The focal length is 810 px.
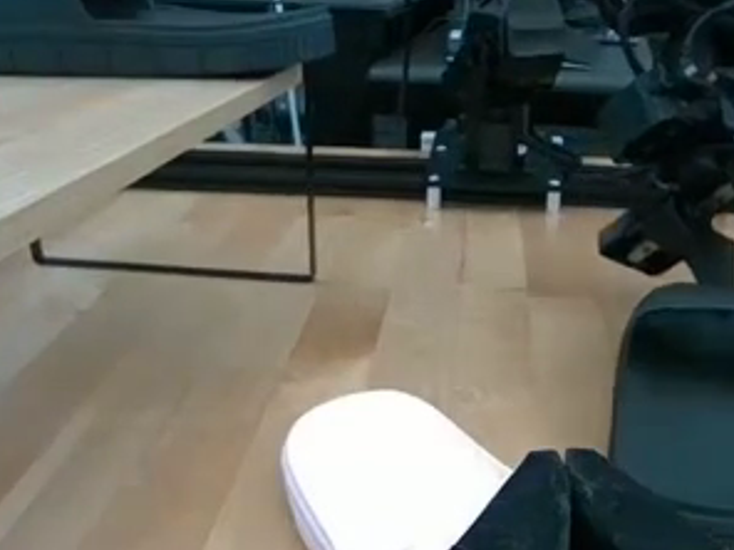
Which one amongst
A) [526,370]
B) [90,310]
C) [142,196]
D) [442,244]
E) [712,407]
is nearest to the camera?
[712,407]

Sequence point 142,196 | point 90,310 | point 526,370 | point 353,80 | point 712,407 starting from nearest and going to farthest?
point 712,407 → point 526,370 → point 90,310 → point 142,196 → point 353,80

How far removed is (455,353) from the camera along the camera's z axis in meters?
0.47

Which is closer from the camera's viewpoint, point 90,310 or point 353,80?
point 90,310

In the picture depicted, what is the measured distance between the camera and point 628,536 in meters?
0.07

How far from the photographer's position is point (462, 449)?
33.3 cm

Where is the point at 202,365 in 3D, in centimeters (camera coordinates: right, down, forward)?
(-9.1, 5.2, 46.8)

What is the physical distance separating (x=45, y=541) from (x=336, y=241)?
35.7 cm

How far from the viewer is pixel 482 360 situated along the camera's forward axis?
0.46 m

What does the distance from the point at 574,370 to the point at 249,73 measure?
0.24 meters

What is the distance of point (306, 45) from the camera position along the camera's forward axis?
460 millimetres

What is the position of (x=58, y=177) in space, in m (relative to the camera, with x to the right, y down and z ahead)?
(-0.101, -0.032, 0.287)

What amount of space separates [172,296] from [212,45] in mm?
182

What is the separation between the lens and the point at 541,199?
0.73 metres

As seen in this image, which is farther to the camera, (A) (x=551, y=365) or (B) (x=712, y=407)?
(A) (x=551, y=365)

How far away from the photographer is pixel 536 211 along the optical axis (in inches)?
28.15

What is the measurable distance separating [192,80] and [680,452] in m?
0.32

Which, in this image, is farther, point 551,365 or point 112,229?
point 112,229

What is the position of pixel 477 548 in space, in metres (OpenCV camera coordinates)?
(0.010, 0.025, 0.071)

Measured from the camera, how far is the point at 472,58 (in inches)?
27.72

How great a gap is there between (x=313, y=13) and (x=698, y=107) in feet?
0.73

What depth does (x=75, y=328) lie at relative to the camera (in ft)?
1.70
